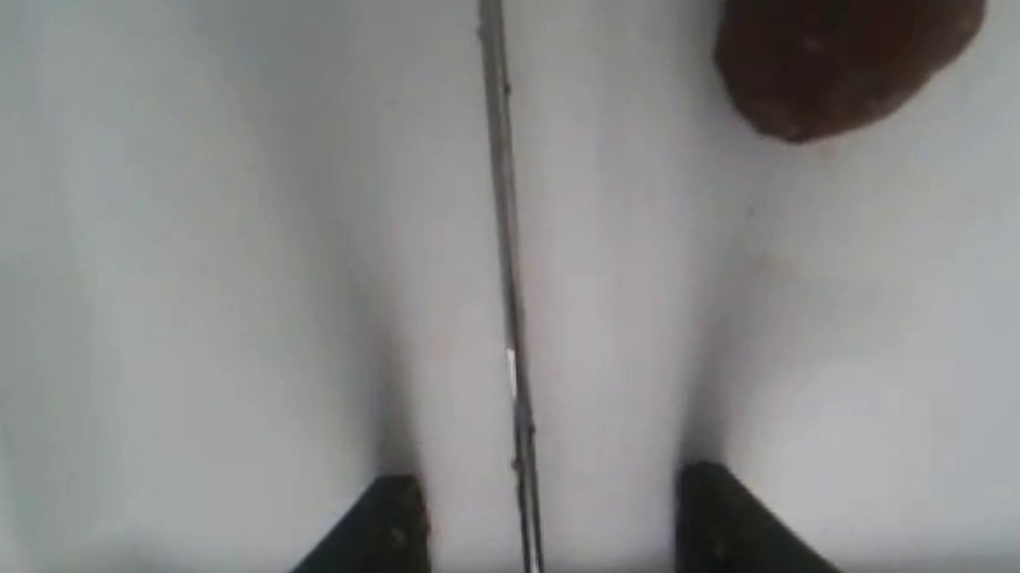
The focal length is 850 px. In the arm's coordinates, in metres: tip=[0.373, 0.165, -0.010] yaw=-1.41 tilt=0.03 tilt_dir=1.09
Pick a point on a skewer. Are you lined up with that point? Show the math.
Skewer: pixel (513, 334)
Spot straight below the gripper: (548, 507)
Gap right in the picture ~ -0.006 m
Gap up in the picture ~ 0.027 m
Picture right, in the arm's axes = (cos(yaw), sin(yaw)) = (cos(-1.41), sin(-1.41)) = (0.160, -0.987)
Picture up, in the arm's axes = (-sin(yaw), cos(yaw)) = (0.987, 0.160)
Move = gap right * picture right + gap up * picture up = -0.006 * (0.160, -0.987) + 0.027 * (0.987, 0.160) = (0.026, 0.010) m
Target = tip + move = (0.373, 0.165) + (0.026, 0.010) = (0.399, 0.175) m
Length of the move = sqrt(0.026**2 + 0.010**2) = 0.028 m
Lined up (within 0.02 m)? 0.028 >= 0.02, so no
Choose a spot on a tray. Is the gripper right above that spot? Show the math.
Tray: pixel (195, 176)
Spot straight below the gripper: (548, 507)
Gap right in the picture ~ -0.048 m
Gap up in the picture ~ 0.048 m
Picture right, in the arm's axes = (cos(yaw), sin(yaw)) = (cos(-1.41), sin(-1.41)) = (0.160, -0.987)
Picture up, in the arm's axes = (-sin(yaw), cos(yaw)) = (0.987, 0.160)
Move = gap right * picture right + gap up * picture up = -0.048 * (0.160, -0.987) + 0.048 * (0.987, 0.160) = (0.040, 0.055) m
Target = tip + move = (0.373, 0.165) + (0.040, 0.055) = (0.413, 0.220) m
Length of the move = sqrt(0.040**2 + 0.055**2) = 0.068 m
Lined up (within 0.02 m)? 0.068 >= 0.02, so no
